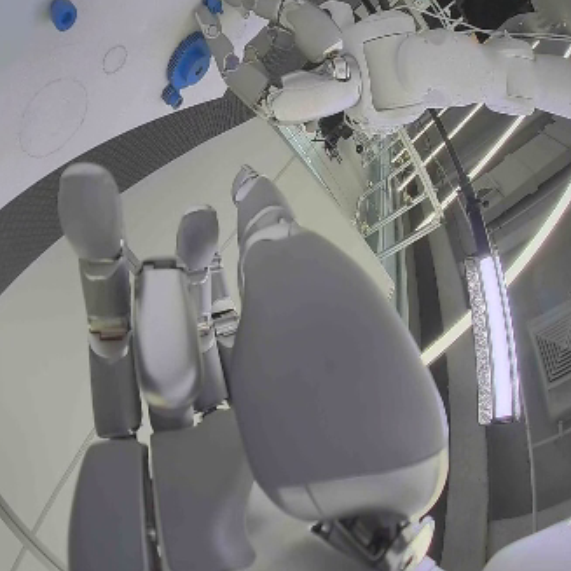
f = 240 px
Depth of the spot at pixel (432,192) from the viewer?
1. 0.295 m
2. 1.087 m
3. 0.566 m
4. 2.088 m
2.

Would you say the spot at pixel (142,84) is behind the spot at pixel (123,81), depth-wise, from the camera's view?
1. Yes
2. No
1.

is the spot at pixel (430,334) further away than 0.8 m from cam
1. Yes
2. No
1.

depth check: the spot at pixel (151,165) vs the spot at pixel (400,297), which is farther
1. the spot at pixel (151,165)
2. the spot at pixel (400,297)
2.

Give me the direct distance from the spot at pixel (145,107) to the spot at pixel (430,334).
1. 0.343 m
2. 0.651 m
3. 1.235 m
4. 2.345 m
4.

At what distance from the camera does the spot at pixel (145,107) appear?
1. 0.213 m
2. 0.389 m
1.

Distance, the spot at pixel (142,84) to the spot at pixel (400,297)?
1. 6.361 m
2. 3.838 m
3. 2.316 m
3.

